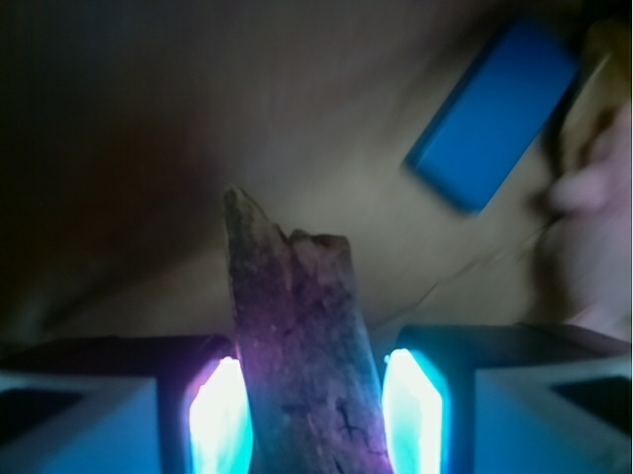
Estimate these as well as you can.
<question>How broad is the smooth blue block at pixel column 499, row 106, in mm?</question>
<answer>Best guess: 30 mm.</answer>
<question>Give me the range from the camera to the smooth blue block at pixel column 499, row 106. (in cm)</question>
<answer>Depth: 9.9 cm.</answer>
